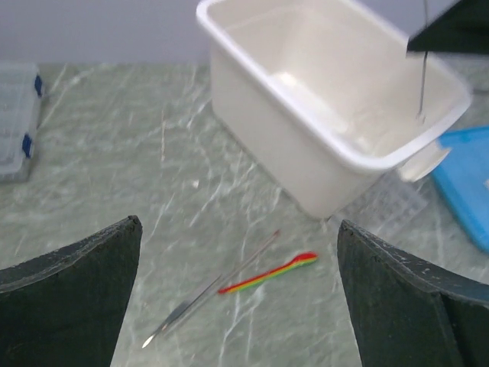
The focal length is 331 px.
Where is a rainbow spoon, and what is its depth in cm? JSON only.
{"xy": [270, 273], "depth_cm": 43.7}
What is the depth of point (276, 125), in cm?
42.0
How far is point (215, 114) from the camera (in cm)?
55.7
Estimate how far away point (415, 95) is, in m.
0.474
